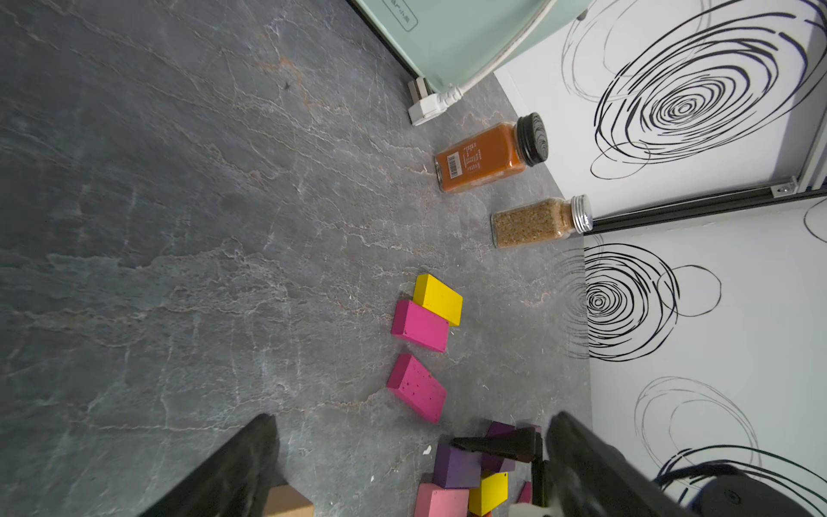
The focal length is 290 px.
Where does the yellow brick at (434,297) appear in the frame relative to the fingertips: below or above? Above
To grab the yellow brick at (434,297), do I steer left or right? Right
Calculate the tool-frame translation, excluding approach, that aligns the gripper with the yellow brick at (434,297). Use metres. Right by 0.023 m; down by 0.062 m
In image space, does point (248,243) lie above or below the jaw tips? Above
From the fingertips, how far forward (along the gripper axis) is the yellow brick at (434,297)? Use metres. 0.165 m
